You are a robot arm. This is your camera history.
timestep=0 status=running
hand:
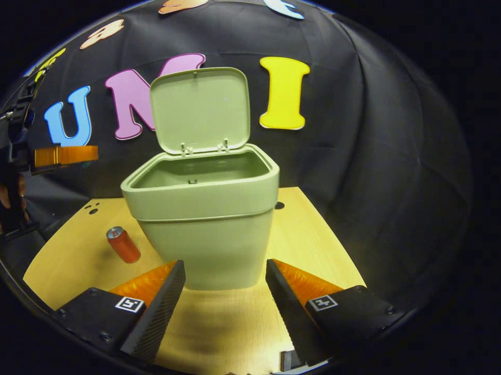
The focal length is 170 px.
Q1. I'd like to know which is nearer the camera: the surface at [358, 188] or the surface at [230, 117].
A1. the surface at [230, 117]

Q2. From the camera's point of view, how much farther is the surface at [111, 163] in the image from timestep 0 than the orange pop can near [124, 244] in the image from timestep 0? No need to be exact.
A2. 20 centimetres

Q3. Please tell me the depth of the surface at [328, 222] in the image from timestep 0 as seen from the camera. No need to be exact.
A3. 79 centimetres

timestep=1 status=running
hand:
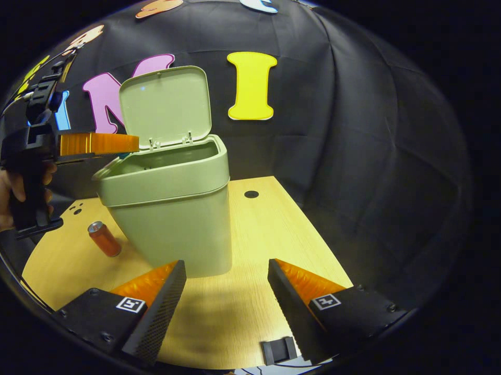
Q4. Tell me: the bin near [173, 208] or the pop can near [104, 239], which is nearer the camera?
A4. the bin

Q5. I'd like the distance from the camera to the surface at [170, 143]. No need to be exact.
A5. 33 centimetres

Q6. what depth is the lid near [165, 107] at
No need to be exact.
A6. 28 centimetres

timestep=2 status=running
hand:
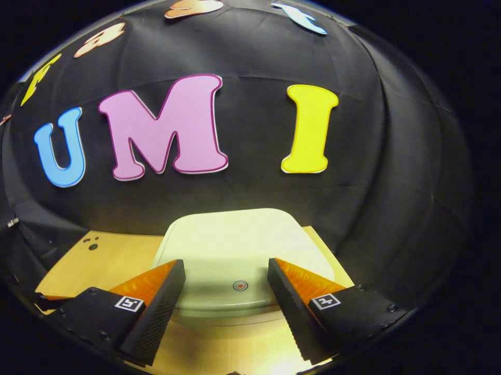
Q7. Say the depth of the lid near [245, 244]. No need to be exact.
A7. 20 centimetres

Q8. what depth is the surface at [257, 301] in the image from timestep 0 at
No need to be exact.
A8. 27 centimetres

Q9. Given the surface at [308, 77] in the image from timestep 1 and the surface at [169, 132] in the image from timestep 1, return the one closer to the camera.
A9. the surface at [169, 132] in the image from timestep 1

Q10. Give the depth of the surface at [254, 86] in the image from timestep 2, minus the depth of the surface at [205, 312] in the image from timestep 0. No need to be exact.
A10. 11 centimetres

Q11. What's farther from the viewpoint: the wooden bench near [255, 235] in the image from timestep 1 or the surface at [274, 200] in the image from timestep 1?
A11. the surface at [274, 200] in the image from timestep 1

